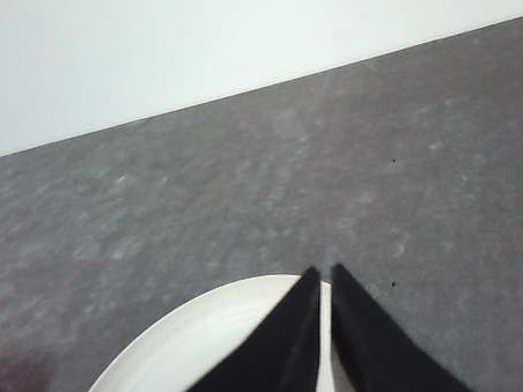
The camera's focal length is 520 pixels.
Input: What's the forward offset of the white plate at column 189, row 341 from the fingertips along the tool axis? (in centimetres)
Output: 19.3
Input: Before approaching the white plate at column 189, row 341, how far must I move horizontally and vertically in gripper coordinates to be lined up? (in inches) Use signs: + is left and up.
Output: (3.7, -7.2)
